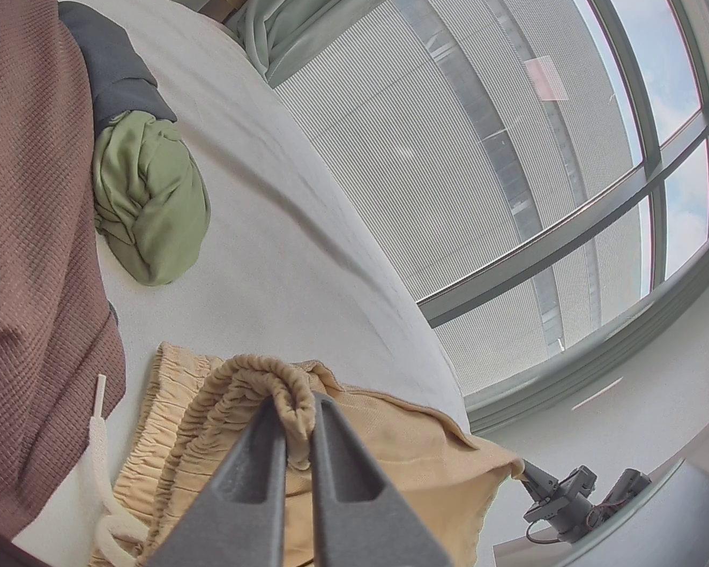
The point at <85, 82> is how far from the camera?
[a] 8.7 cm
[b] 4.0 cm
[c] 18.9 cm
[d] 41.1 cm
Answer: a
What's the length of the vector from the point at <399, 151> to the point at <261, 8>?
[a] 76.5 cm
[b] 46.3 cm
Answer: a
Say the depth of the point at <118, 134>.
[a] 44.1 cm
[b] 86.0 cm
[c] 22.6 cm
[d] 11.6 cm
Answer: d
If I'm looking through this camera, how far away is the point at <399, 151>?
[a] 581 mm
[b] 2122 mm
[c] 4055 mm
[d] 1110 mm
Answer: d
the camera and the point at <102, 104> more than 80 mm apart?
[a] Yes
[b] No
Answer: a
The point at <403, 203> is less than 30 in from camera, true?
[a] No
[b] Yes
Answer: a
